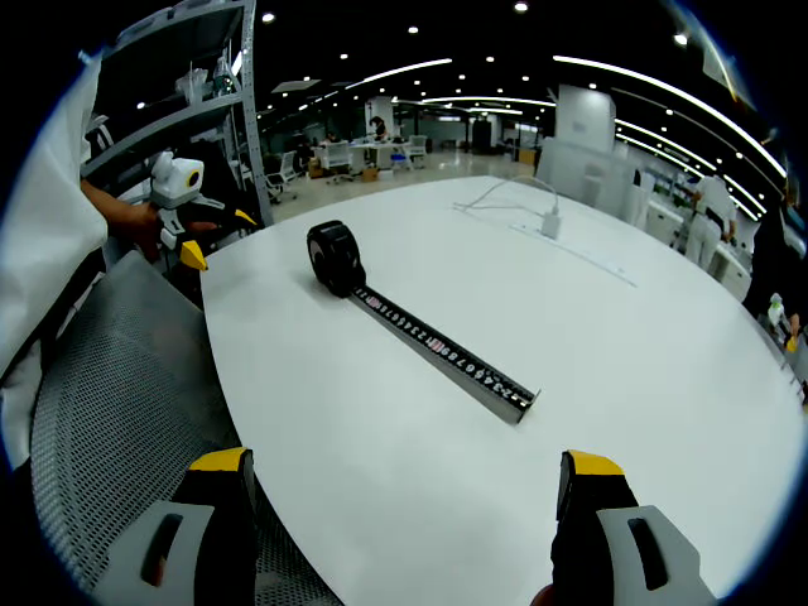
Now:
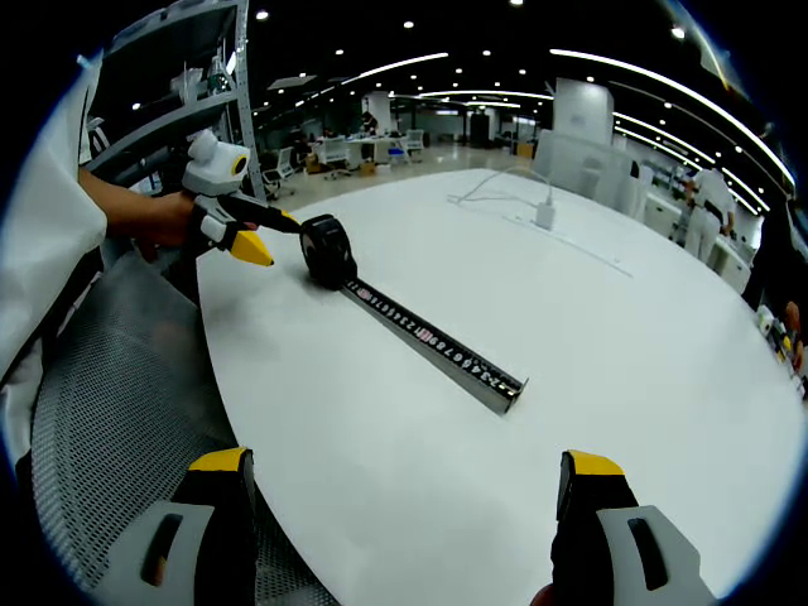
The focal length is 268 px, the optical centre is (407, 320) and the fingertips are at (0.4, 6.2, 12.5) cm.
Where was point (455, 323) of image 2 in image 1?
[467, 335]
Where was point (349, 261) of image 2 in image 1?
[357, 269]
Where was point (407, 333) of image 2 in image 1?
[418, 343]
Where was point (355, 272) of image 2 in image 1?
[364, 279]
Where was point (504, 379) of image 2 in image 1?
[517, 390]
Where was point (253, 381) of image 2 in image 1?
[256, 383]
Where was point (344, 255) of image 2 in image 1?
[353, 262]
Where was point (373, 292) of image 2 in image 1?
[382, 300]
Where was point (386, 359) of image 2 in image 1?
[393, 366]
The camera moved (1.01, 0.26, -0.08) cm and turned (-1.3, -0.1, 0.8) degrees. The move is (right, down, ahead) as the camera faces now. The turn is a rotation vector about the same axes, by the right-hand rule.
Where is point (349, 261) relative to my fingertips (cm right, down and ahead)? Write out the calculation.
Same point in image 1: (357, 269)
Lens distortion: small
Corrected for the turn = (357, 269) rotated by (1.3, 0.1, -0.8) degrees = (357, 263)
Disparity in x = 357 - 349 = 8 px, too small to triangulate
Estimated depth ≈ 31.5 cm
Right of the camera ≈ -7.1 cm
Down from the camera ≈ -7.1 cm
From the fingertips = (right, down, depth) - fingertips = (-7.1, -7.1, 31.5) - (0.4, 6.2, 12.5) = (-7.5, -13.3, 19.0) cm
Between the fingers? no
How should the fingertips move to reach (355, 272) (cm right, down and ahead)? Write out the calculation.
Same point in image 1: (364, 279)
Lens distortion: small
Corrected for the turn = (364, 279) rotated by (1.3, 0.1, -0.8) degrees = (364, 273)
Disparity in x = 364 - 355 = 9 px, too small to triangulate
Estimated depth ≈ 32.4 cm
Right of the camera ≈ -6.5 cm
Down from the camera ≈ -6.0 cm
From the fingertips = (right, down, depth) - fingertips = (-6.5, -6.0, 32.4) - (0.4, 6.2, 12.5) = (-6.9, -12.2, 19.9) cm
Between the fingers? no
